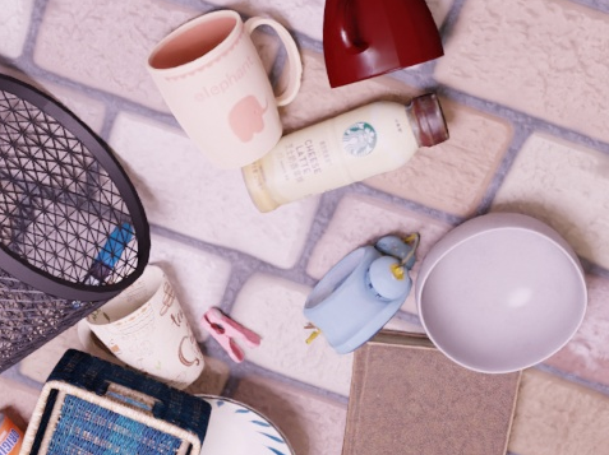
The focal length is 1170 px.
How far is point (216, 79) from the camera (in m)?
0.88
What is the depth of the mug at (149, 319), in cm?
106.0
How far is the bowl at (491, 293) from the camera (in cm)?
97.0
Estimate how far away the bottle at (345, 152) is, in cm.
94.1
